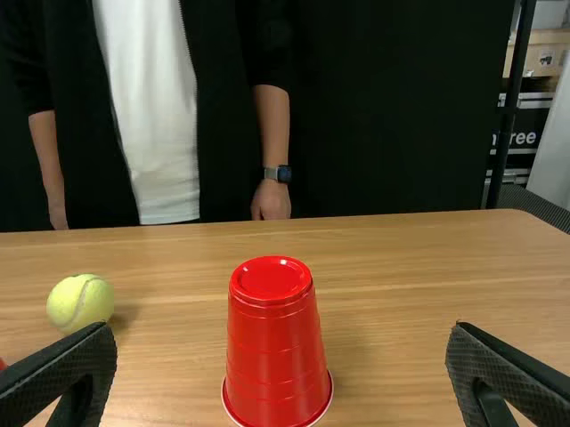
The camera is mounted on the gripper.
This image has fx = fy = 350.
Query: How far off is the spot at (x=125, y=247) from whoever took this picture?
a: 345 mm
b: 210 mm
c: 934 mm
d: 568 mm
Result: d: 568 mm
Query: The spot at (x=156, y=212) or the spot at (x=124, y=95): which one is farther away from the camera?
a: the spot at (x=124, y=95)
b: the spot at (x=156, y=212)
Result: b: the spot at (x=156, y=212)
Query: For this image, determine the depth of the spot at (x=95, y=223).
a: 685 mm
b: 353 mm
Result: a: 685 mm
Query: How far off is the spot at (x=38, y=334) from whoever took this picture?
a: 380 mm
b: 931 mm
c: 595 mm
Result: a: 380 mm
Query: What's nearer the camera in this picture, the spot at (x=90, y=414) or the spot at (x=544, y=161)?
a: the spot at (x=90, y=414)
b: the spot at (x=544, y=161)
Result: a: the spot at (x=90, y=414)
